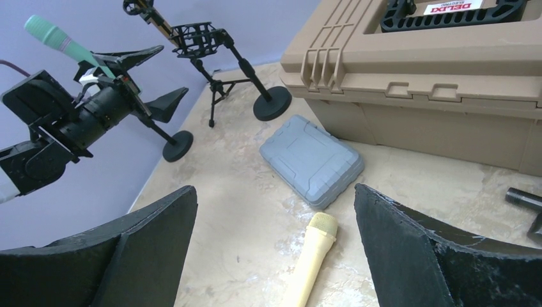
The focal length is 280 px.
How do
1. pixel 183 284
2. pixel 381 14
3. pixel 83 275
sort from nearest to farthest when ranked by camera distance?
pixel 83 275, pixel 381 14, pixel 183 284

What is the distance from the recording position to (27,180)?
386 millimetres

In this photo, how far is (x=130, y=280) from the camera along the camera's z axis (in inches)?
3.14

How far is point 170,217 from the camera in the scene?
0.11 metres

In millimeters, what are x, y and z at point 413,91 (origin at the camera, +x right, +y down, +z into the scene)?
(153, -73, 307)

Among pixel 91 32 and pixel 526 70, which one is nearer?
pixel 526 70

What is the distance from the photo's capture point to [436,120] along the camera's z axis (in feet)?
1.17

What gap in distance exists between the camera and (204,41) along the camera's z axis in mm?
534

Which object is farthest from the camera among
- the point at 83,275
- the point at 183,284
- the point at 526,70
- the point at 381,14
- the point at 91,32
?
the point at 91,32

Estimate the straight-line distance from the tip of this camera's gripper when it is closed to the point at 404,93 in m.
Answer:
0.25

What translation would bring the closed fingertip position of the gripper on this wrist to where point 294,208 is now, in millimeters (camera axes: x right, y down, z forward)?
(36, 69, 372)

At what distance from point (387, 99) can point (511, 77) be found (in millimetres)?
119

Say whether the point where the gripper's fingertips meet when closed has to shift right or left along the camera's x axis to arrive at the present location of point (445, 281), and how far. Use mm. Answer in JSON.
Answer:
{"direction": "right", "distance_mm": 45}

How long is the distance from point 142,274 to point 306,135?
0.47m

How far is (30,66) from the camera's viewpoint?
2.110ft

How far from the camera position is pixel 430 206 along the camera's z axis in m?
0.41

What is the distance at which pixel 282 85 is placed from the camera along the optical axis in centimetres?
75.7

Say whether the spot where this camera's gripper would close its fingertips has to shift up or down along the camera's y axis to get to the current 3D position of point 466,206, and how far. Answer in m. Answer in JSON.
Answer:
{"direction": "down", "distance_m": 0.042}

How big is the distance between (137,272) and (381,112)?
38.5cm

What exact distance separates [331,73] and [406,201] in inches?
8.94

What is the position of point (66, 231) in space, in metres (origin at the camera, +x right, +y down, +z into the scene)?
(-0.551, 0.195, 0.719)

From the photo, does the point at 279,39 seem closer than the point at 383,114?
No

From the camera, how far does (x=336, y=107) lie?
0.45 meters

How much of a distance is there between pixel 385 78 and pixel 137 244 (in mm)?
325

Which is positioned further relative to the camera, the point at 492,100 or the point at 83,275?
the point at 492,100

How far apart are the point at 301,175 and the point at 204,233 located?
0.26 m

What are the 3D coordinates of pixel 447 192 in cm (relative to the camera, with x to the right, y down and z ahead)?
(25.2, 5.1, 40.5)
